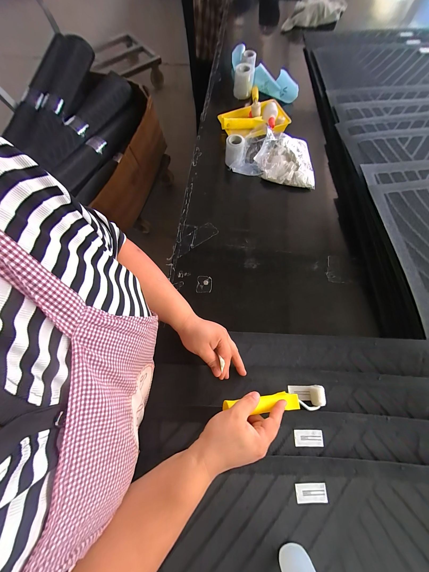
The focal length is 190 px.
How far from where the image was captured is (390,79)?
0.672 meters

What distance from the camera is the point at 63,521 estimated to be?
0.164m

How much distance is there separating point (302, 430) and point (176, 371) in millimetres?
260

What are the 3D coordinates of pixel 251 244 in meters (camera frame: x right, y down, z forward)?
(0.098, -0.109, 0.511)

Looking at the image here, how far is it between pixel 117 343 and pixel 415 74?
1.235 meters

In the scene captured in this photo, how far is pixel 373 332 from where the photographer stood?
413 millimetres

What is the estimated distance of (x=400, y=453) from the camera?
1.073 feet

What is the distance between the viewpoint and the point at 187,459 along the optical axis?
257 mm

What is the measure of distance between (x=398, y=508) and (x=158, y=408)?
42.7cm

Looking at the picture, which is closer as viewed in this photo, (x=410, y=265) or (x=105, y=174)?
(x=410, y=265)

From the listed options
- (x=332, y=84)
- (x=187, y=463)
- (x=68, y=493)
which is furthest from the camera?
(x=332, y=84)

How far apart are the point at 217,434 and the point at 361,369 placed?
12.26 inches

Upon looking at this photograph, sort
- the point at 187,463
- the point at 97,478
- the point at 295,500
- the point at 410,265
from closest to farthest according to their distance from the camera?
1. the point at 97,478
2. the point at 187,463
3. the point at 295,500
4. the point at 410,265

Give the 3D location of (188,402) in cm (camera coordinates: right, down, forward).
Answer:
(-5.1, 22.5, 37.6)

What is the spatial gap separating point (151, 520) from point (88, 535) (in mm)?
69

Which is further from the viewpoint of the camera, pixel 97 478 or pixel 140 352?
pixel 140 352

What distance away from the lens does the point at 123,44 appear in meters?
1.758

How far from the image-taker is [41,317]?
167 mm

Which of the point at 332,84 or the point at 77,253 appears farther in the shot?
the point at 332,84

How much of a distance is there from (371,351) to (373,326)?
0.202ft

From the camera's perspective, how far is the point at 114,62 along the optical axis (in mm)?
1692

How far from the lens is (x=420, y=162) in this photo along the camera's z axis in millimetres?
508

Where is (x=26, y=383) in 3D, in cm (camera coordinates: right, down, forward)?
(-15.2, 7.8, 15.7)
